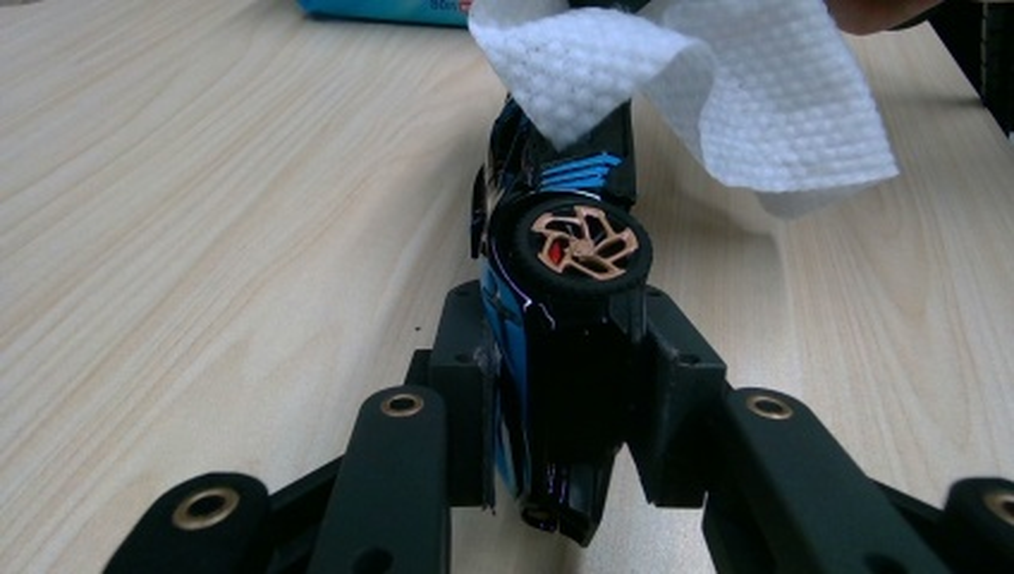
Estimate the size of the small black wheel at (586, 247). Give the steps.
True size ≈ 1.9 cm
Opposite edges: (512, 247), (649, 247)
Apparent size = 649 - 512 = 137 px
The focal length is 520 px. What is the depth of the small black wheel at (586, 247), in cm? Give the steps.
Depth = focal length × true size / apparent size = 520 × 1.9 / 137 = 7.2 cm
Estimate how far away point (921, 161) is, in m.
0.218
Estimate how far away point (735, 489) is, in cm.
6.6
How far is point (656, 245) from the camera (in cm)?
17.6
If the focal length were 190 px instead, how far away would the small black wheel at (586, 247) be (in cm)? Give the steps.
Depth = focal length × true size / apparent size = 190 × 1.9 / 137 = 2.6 cm
